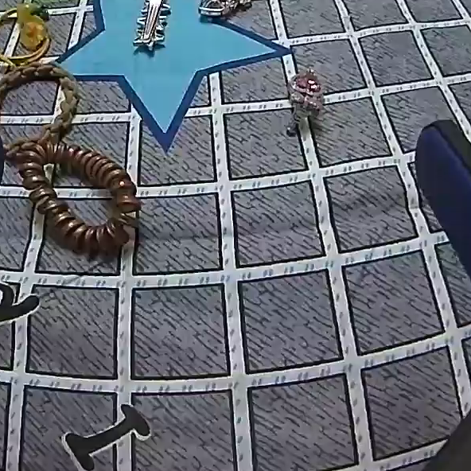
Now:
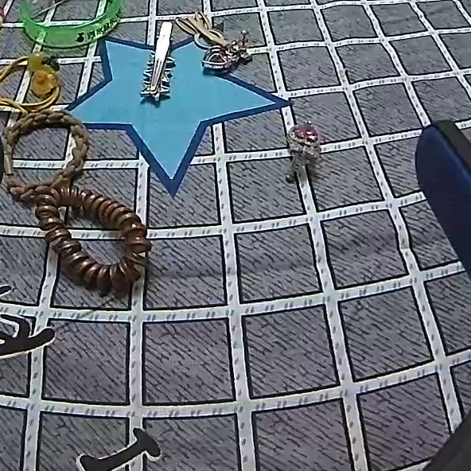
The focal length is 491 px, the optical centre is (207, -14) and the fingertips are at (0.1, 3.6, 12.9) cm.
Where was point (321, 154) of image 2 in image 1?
[325, 106]
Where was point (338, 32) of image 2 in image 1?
out of view
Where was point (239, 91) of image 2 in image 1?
[237, 39]
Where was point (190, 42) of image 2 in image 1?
out of view
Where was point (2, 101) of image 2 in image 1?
out of view
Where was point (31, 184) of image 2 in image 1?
[17, 140]
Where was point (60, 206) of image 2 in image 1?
[46, 163]
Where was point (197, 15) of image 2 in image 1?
out of view
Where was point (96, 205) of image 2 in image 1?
[84, 162]
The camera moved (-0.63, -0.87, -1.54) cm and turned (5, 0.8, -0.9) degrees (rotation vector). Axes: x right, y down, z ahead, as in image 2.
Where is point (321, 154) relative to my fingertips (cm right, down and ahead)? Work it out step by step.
Same point in image 1: (325, 106)
Lens distortion: too large to triangulate
Depth ≈ 23.7 cm
Right of the camera ≈ 5.9 cm
Down from the camera ≈ 8.6 cm
From the fingertips = (right, down, depth) − fingertips = (5.9, 8.6, 23.7) − (0.1, 3.6, 12.9) = (5.8, 5.0, 10.8) cm
Would the fingertips close on that exact spot? no
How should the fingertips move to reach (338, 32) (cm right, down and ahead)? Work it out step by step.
Same point in image 1: out of view, so can't triangulate
Depth ≈ 32.5 cm
Right of the camera ≈ 9.0 cm
Down from the camera ≈ 3.1 cm
From the fingertips = (right, down, depth) − fingertips = (9.0, 3.1, 32.5) − (0.1, 3.6, 12.9) = (8.9, -0.5, 19.6) cm
Would the fingertips close on that exact spot? no
